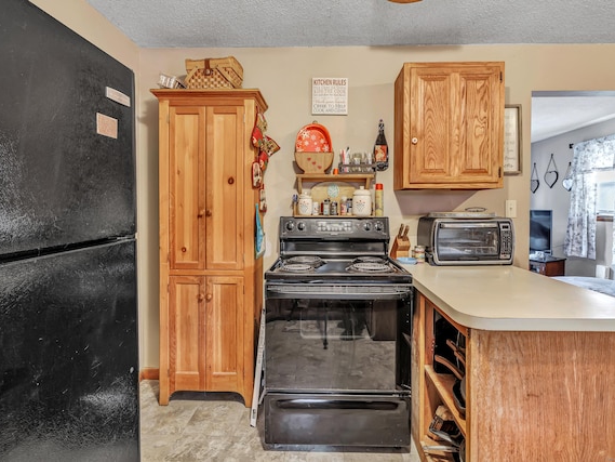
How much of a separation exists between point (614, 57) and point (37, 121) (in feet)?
10.8

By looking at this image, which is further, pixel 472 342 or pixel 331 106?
pixel 331 106

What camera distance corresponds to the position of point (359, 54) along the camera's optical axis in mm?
2500

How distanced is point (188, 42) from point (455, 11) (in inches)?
66.7

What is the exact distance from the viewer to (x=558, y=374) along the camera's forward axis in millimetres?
1224

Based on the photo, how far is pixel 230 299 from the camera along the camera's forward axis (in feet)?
7.26

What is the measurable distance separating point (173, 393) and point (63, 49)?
2.14 metres

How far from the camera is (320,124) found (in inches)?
98.6

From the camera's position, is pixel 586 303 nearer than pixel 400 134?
Yes

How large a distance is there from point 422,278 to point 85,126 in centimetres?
157

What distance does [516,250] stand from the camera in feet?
8.37

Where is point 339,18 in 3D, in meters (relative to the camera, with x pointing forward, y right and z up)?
(2.15, 0.19, 1.26)

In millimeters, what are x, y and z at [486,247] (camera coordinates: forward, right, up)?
(2266, 1108, -100)

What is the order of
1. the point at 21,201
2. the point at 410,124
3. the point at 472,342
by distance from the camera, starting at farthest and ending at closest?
the point at 410,124
the point at 472,342
the point at 21,201

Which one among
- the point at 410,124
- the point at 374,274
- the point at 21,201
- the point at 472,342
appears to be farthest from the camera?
the point at 410,124

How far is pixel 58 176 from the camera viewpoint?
0.68 m

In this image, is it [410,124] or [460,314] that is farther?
[410,124]

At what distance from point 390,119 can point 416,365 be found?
1.59 m

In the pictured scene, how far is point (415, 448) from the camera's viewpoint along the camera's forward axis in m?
1.87

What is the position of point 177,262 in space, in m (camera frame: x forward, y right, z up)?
(2.22, -0.81, -0.19)

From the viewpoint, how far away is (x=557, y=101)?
3.81 meters

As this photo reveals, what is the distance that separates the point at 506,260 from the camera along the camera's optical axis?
2.26m

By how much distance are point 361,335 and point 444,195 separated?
128 cm
